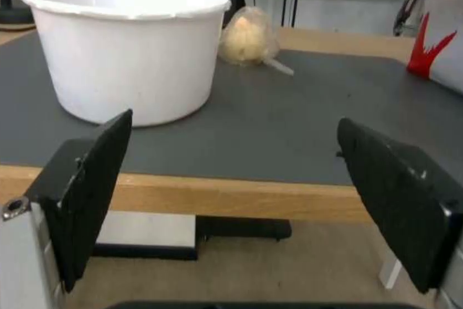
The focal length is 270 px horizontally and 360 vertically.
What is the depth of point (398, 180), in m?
0.09
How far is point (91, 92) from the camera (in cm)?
27.6
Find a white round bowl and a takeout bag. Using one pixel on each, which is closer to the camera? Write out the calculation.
White round bowl: pixel (125, 47), depth ~ 25.1 cm
Takeout bag: pixel (452, 37), depth ~ 41.1 cm
Comparison: 25.1 < 41.1
Answer: white round bowl
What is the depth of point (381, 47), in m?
0.69
